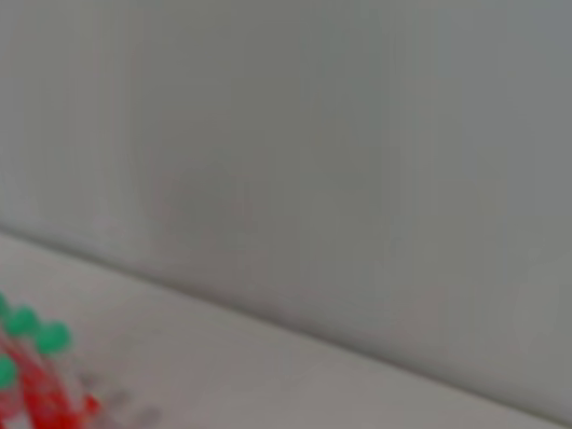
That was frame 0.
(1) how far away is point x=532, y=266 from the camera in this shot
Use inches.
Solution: 16.0
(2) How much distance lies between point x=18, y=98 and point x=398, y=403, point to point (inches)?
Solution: 17.6
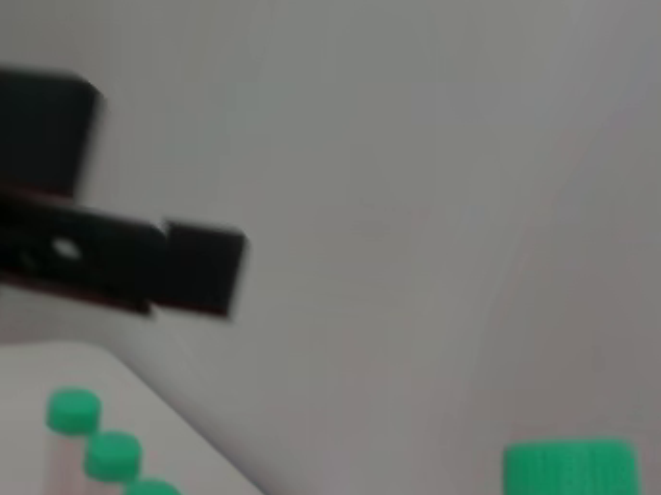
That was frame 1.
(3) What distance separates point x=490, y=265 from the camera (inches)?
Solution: 19.0
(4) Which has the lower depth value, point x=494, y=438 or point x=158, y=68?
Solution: point x=494, y=438
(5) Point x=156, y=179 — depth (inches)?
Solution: 26.7
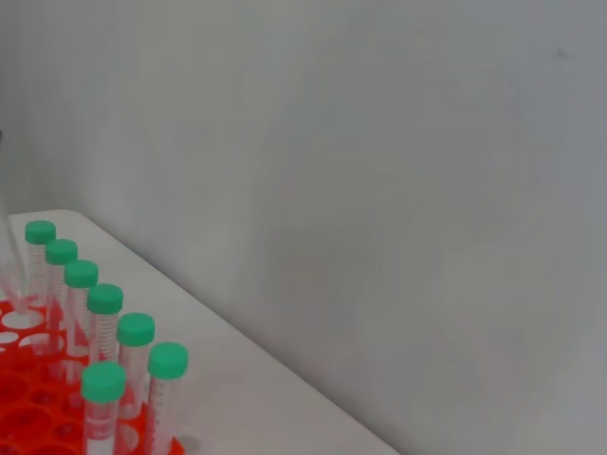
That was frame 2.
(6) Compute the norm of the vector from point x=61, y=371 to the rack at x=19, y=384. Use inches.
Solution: 1.0
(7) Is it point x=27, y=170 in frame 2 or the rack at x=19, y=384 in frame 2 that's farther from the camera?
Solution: point x=27, y=170 in frame 2
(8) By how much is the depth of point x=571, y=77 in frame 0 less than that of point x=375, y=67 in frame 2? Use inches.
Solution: 2.1
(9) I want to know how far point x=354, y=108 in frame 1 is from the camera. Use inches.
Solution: 21.4
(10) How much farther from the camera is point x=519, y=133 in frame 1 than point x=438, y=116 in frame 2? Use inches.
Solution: 3.8
